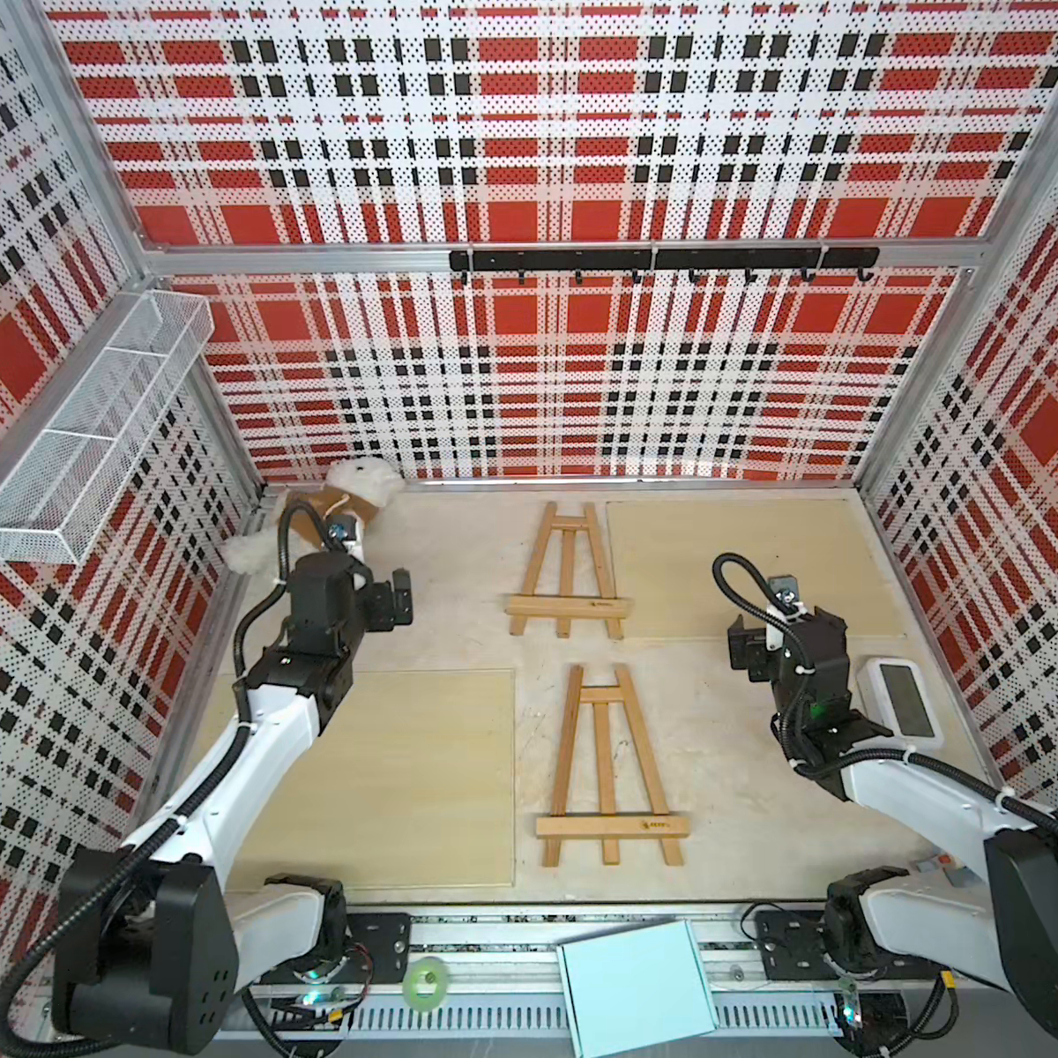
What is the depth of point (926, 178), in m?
0.855
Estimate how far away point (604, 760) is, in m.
0.889
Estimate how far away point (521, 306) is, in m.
1.000
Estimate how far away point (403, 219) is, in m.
0.891
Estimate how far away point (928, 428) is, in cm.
109.2
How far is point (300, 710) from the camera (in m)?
0.560
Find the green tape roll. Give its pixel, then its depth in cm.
(433, 965), 74.1 cm
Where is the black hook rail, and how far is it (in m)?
(693, 259), 0.901 m
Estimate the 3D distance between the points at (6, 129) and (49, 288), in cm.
16.1
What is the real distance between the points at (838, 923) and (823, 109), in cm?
93.1
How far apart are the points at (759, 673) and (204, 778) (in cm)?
62.8
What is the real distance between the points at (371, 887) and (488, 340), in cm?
80.6
